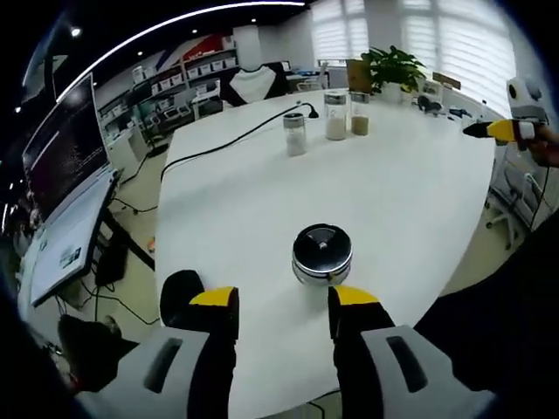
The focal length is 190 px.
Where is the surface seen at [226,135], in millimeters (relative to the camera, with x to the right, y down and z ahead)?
(-204, -249, 581)

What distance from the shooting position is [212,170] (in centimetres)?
40.9

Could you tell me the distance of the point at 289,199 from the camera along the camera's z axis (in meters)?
0.300

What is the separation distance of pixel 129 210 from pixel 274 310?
2.404m

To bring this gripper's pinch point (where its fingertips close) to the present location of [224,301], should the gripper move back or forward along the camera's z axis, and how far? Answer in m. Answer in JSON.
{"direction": "back", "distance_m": 0.037}

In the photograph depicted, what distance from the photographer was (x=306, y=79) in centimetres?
257.0

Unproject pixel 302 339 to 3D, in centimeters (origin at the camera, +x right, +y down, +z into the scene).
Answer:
(1.7, 13.1, 14.8)

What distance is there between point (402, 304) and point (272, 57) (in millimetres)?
5781

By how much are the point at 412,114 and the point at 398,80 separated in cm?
27.2

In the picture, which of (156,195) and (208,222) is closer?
(208,222)

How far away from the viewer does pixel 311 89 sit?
227.9 cm

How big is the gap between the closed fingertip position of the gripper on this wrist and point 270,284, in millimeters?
85

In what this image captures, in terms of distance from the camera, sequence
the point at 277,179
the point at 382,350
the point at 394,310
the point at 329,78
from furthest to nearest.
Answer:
the point at 329,78
the point at 277,179
the point at 394,310
the point at 382,350

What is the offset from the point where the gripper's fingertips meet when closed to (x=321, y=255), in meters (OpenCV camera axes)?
(0.033, -0.010, 0.024)

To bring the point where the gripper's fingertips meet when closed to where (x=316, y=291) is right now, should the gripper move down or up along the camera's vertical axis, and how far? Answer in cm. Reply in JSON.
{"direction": "down", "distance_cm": 4.2}

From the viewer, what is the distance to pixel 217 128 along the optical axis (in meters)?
0.676

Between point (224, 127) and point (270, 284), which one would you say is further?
point (224, 127)

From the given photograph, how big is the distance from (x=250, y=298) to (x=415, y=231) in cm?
24.1

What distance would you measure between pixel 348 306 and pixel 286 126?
0.364 meters

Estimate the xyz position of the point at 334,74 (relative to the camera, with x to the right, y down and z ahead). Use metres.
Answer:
(0.768, -2.104, 2.279)

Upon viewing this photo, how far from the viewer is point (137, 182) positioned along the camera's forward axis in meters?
2.167

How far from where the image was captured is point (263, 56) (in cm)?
378.2

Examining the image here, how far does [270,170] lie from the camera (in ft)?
1.216

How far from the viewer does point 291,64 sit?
12.957 feet

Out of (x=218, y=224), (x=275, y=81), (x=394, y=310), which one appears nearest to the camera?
(x=394, y=310)

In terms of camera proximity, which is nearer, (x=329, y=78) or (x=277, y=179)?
(x=277, y=179)

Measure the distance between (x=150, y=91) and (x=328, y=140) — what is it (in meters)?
3.685
